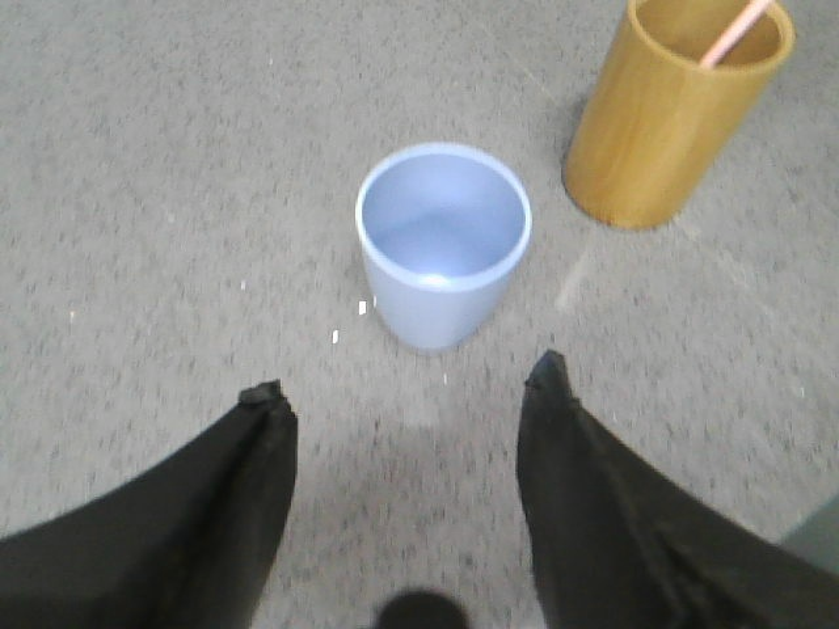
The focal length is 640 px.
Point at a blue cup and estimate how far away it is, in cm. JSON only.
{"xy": [443, 219], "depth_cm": 34.0}
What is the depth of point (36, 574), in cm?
6.2
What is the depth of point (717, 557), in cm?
6.9
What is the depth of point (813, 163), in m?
0.444
